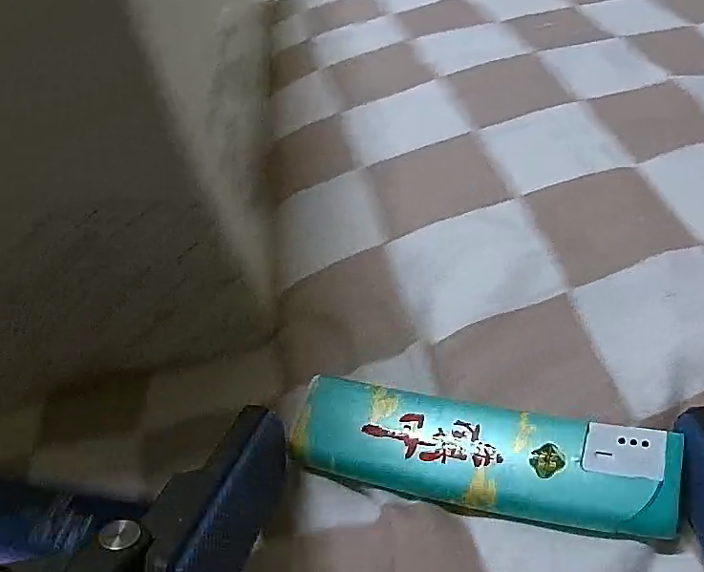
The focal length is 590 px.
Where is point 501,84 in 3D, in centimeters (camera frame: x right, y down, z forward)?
(5.3, -7.3, 20.0)

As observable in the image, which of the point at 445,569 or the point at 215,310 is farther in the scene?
the point at 215,310

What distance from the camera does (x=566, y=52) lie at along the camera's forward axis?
207 mm

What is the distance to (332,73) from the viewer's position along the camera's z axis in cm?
23.3

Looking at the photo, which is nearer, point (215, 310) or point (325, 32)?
point (215, 310)

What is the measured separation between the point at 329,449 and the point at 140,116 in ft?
0.24

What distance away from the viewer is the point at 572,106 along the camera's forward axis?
0.599ft

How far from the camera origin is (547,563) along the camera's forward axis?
0.09 meters

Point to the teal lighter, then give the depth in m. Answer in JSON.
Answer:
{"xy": [489, 467], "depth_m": 0.103}

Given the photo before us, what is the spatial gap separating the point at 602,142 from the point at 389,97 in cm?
8.1

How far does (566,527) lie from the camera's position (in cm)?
9.6

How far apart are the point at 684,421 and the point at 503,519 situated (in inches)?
1.54

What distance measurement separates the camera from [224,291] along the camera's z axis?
143mm

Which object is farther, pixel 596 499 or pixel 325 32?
pixel 325 32

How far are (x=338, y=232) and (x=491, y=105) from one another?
0.237ft

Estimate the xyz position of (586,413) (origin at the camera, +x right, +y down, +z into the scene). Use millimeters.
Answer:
(46, 26, 110)

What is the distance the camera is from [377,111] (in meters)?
0.21

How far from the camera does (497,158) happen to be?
6.82 inches
